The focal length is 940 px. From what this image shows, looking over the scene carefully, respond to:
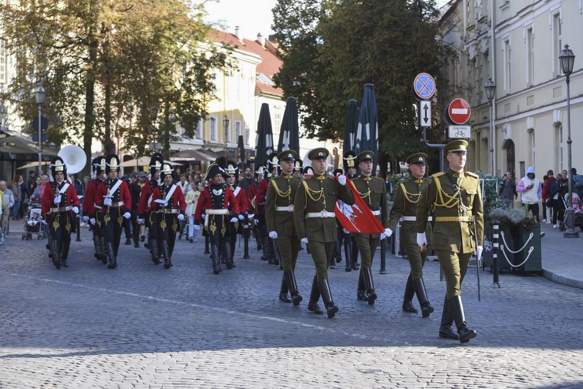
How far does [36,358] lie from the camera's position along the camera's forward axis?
8.22 meters

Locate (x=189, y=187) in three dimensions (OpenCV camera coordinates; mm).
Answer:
(-3105, -227, 28703)

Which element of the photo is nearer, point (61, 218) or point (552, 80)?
point (61, 218)

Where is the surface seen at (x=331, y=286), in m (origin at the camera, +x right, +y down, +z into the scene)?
(0.59, 1.35, 13.84)

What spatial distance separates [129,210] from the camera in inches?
728

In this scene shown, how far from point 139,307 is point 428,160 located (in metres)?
37.4

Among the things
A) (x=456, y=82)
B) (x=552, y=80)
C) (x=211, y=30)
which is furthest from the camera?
(x=456, y=82)

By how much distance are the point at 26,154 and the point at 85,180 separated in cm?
816

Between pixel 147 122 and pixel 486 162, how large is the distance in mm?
16827

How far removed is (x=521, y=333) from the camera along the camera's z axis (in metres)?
9.48

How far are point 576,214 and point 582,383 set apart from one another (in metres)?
21.1

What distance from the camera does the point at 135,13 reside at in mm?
35125

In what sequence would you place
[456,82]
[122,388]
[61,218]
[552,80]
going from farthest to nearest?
1. [456,82]
2. [552,80]
3. [61,218]
4. [122,388]

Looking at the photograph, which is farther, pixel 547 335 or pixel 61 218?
pixel 61 218

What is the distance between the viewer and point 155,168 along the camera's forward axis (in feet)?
61.8

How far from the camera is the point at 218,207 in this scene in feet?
54.8

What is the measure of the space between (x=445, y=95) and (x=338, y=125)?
6082 millimetres

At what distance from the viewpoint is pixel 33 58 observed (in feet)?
117

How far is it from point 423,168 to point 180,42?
29349 mm

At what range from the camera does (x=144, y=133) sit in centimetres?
3669

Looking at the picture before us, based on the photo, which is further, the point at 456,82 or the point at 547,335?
the point at 456,82

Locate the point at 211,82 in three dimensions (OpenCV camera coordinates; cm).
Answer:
(-361, -502, 4241)

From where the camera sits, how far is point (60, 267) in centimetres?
1734
